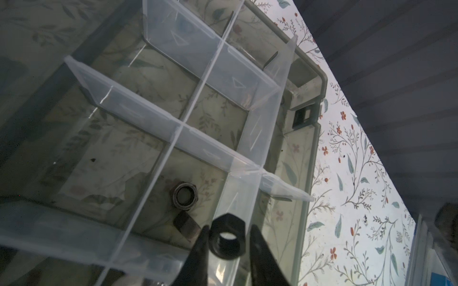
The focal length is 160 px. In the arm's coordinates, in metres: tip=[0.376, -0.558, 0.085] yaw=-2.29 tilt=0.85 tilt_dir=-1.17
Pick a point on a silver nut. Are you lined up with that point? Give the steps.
Silver nut: pixel (184, 196)
Going straight down, the gripper lands at: (227, 235)
Offset right in the picture ≈ -0.015 m
Offset up in the picture ≈ 0.020 m
Picture right, in the arm's axes = (cos(yaw), sin(yaw)) = (cos(-2.29), sin(-2.29)) = (-0.659, -0.752)
Picture up, in the arm's axes = (-sin(yaw), cos(yaw)) = (0.752, -0.659)
Move = offset right * picture right + offset up * picture up = -0.015 * (-0.659, -0.752) + 0.020 * (0.752, -0.659) = (0.025, -0.002) m
New position = tip + move = (0.376, -0.558) + (0.025, -0.002) = (0.401, -0.560) m
Distance to move = sqrt(0.025^2 + (-0.002)^2) = 0.025 m
Lined up (within 0.02 m)? 0.025 >= 0.02, so no
